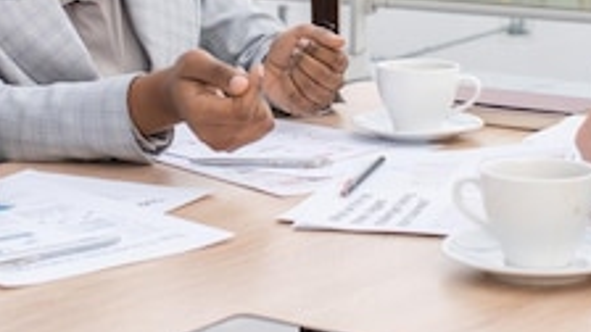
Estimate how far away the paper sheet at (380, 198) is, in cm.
170.4
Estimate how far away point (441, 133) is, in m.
2.105
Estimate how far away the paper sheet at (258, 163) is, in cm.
195.1
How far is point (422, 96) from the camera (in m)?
2.086
